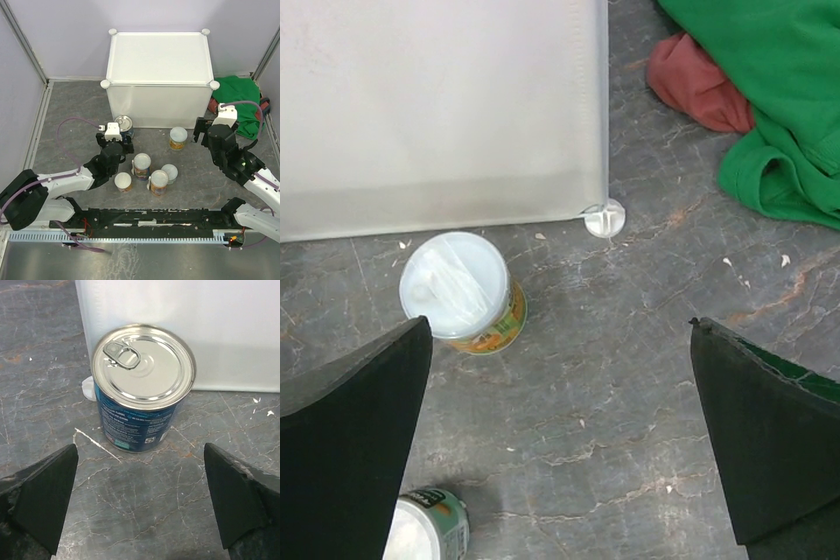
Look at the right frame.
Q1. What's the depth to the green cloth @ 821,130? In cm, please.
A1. That's 33.8 centimeters.

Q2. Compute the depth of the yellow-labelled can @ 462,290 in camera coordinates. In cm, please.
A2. I'd say 30.1 centimeters.

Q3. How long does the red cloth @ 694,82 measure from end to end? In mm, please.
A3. Estimated 112 millimeters.

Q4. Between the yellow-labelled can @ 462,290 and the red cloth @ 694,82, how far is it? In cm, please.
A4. Straight line: 26.6 centimeters.

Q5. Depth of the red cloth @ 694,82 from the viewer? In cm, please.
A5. 38.8 centimeters or so.

